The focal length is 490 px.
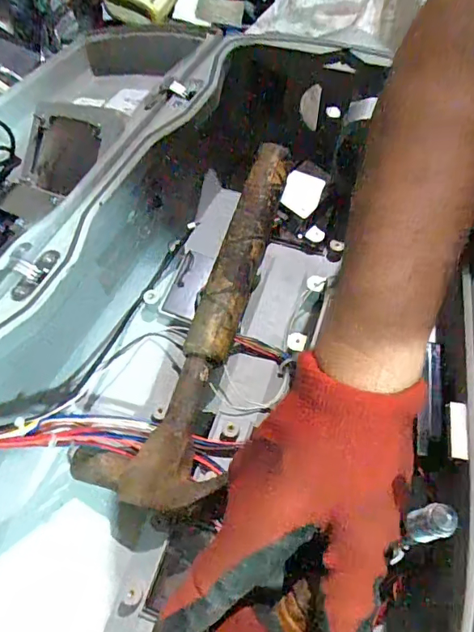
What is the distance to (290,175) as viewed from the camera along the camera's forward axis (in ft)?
1.509

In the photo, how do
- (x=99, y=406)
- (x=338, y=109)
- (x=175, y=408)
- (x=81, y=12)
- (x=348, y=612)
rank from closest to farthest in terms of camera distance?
(x=348, y=612) → (x=175, y=408) → (x=99, y=406) → (x=338, y=109) → (x=81, y=12)

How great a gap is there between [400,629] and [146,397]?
23.8 centimetres

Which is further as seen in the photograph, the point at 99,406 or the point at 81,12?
the point at 81,12

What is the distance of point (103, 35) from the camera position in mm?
949

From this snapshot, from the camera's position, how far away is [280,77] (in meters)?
0.412

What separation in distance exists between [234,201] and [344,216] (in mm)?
107

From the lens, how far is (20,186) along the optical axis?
15.60 inches

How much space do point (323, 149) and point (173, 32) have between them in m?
0.578

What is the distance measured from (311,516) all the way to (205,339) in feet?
0.523

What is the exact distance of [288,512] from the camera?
0.220 m

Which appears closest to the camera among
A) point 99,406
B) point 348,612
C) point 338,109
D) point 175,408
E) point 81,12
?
point 348,612

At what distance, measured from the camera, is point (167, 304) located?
1.331 ft

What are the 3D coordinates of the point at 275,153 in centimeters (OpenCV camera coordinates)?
(3.2, -13.7, 41.1)

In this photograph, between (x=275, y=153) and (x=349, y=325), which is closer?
(x=349, y=325)

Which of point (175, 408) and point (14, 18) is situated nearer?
point (175, 408)

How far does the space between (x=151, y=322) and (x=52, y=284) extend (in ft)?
0.426

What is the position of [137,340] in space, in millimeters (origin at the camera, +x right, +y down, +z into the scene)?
(-82, 20, 402)

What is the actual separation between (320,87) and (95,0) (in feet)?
2.432

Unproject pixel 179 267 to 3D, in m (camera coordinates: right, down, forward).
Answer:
(-0.050, -0.043, 0.424)

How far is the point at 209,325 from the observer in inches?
13.88

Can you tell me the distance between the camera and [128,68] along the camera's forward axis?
98.6 centimetres

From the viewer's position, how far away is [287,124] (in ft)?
1.460
